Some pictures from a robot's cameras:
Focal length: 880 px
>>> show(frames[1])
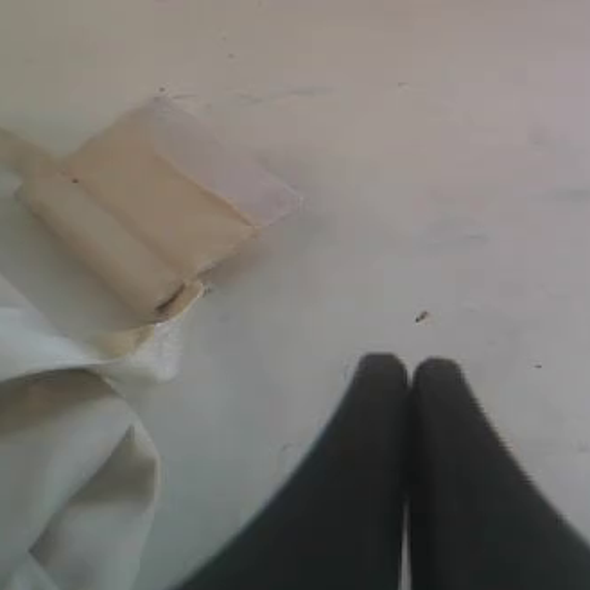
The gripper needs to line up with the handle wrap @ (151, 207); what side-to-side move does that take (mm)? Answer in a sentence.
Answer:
Measured sideways from the fingers, the position of the handle wrap @ (151, 207) is 107mm to the left.
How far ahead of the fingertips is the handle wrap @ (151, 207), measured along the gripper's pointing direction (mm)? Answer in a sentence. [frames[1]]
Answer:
The approach-axis offset between the TCP and the handle wrap @ (151, 207) is 250mm.
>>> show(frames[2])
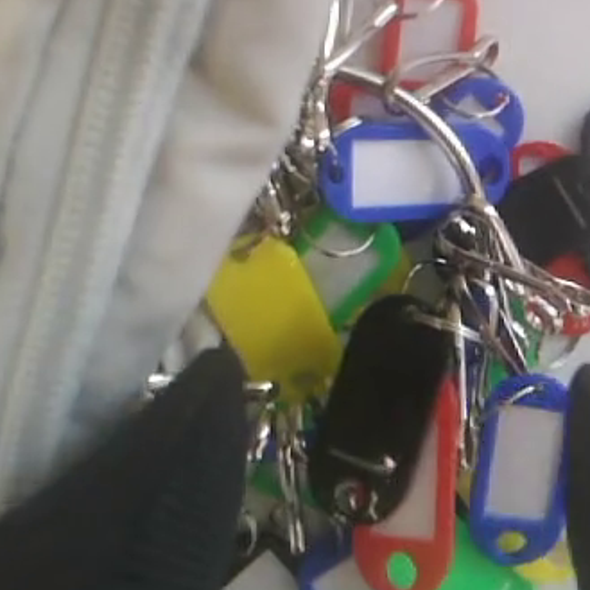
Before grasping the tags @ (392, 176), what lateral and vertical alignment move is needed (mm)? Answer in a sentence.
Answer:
To point right at the tags @ (392, 176), I need to shift 3mm to the left and 5mm up.
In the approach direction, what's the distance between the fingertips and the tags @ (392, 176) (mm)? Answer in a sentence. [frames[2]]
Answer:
Along where the gripper points, the separation between its tips and the tags @ (392, 176) is 83mm.
